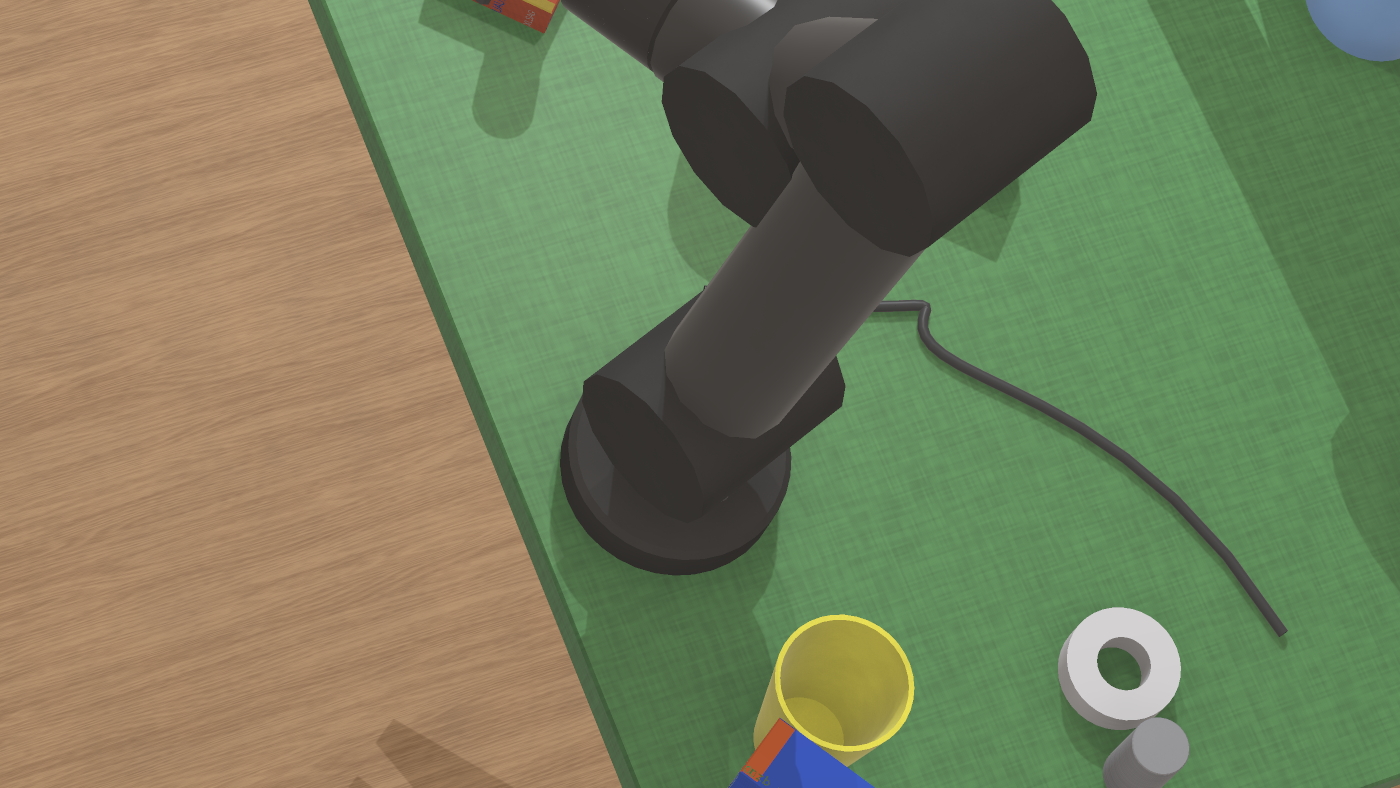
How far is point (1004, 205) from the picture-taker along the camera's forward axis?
2.703m

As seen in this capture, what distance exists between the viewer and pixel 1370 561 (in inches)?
105.01

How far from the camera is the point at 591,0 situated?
7.440ft

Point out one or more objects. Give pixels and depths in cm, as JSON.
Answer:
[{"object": "cup", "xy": [839, 687], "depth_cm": 253.7}]

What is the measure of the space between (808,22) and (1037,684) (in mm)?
533

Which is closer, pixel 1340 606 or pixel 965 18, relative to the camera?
pixel 965 18

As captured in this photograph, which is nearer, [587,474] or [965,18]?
[965,18]

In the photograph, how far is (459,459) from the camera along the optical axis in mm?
3543

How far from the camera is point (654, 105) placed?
8.793ft

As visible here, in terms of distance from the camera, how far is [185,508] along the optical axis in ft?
11.425

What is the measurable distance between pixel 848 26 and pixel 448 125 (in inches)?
21.12

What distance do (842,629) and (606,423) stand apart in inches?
6.75

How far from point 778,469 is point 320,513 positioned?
0.991 m

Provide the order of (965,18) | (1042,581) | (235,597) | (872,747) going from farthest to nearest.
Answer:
(235,597) > (1042,581) > (872,747) > (965,18)

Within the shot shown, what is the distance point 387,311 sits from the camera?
3576 millimetres

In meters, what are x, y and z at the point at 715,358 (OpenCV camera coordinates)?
(0.008, -0.018, 2.359)

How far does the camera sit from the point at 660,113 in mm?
2679

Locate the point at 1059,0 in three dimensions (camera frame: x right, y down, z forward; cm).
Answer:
(21.9, -24.0, 276.2)
